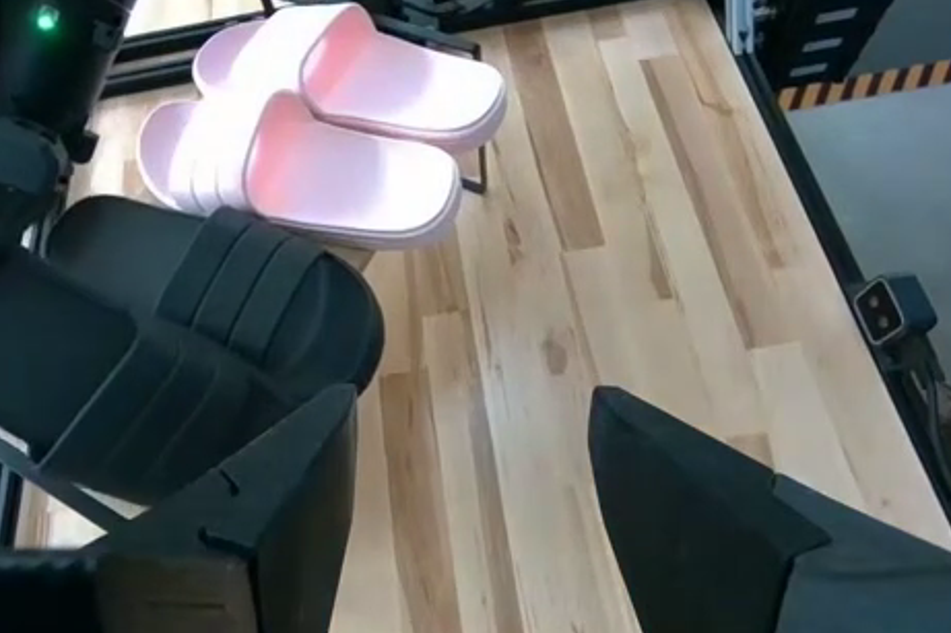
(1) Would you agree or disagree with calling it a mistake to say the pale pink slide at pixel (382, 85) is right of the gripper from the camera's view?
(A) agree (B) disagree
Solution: (A) agree
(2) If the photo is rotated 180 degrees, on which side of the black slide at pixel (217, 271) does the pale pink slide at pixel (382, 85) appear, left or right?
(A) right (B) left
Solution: (B) left
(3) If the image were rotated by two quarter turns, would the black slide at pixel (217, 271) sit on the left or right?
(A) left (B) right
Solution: (B) right
